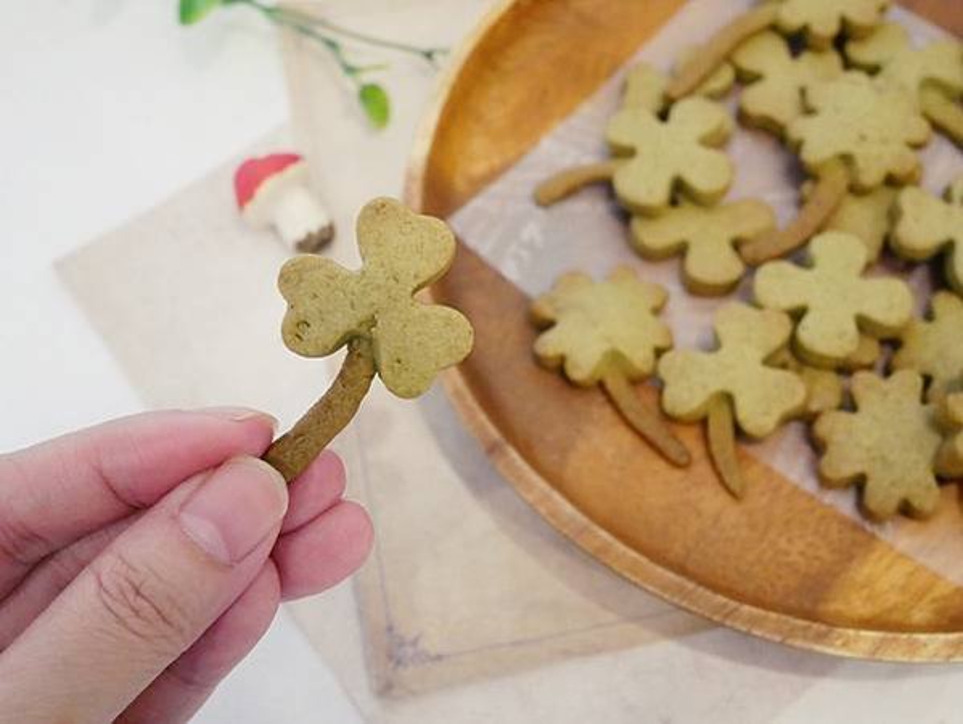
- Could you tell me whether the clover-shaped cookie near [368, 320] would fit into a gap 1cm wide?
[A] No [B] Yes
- [A]
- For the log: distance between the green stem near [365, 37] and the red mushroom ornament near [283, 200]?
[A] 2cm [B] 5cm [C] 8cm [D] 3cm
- [B]
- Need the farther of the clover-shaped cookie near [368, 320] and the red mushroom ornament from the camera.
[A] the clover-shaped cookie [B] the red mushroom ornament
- [B]
